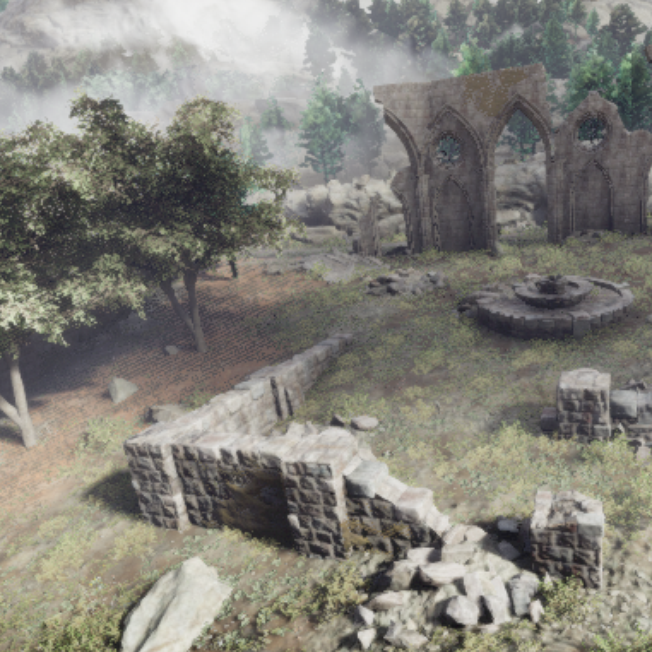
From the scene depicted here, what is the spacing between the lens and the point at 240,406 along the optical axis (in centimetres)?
1679

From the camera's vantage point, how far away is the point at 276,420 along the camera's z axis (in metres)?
18.4

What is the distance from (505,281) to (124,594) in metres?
21.0

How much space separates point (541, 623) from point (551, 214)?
27.0 meters

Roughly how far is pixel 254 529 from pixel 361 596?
381 cm

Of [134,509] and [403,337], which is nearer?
[134,509]

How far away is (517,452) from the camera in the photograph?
13663mm

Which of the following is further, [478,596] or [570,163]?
[570,163]

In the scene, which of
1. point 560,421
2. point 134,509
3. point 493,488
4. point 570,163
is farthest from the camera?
point 570,163

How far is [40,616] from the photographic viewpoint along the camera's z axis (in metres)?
12.7

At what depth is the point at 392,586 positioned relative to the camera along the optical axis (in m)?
10.4

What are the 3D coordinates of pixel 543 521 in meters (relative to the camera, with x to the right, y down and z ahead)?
(4.16, 3.74, 9.73)

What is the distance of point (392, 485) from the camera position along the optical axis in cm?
1186

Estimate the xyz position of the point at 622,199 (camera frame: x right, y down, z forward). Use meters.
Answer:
(16.88, -7.23, 29.66)

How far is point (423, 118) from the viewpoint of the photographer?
32830 millimetres

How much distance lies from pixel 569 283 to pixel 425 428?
10664 mm

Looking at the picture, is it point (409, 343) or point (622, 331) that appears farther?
point (409, 343)

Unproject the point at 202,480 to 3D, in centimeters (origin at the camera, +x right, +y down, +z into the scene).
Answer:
(-296, 384, 1387)

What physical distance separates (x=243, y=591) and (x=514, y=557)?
19.4 feet

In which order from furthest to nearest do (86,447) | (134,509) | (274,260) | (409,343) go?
(274,260) → (409,343) → (86,447) → (134,509)

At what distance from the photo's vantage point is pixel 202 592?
38.4ft

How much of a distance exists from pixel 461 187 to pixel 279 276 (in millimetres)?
12183

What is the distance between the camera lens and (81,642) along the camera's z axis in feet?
36.3
